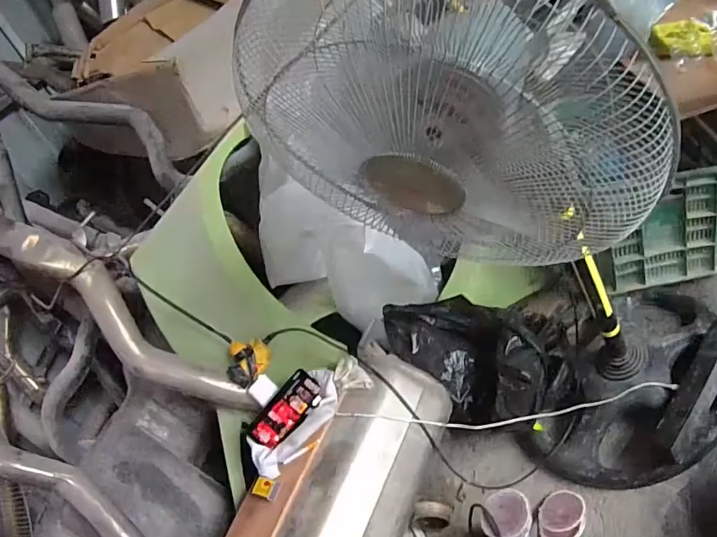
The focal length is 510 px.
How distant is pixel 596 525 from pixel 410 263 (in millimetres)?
671

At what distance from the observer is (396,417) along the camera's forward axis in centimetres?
89.0

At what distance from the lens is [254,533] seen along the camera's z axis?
79.8 cm

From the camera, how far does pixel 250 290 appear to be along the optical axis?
3.382ft

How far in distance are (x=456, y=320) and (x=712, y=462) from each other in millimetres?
587

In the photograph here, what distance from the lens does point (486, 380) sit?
1005 mm

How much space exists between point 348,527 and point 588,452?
479 mm

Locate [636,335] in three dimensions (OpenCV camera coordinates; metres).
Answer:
(0.568, 0.131, 0.917)

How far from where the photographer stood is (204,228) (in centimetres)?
104.1

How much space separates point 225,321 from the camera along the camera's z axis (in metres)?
0.996

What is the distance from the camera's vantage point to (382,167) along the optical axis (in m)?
0.507

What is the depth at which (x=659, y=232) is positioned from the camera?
0.957m

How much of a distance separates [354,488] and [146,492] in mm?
536

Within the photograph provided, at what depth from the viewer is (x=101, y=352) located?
160.7cm

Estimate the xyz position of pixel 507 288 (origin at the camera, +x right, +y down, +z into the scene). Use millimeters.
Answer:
(370, 48, 1213)

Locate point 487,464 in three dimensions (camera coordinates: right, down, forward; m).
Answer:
(0.267, 0.419, 0.994)
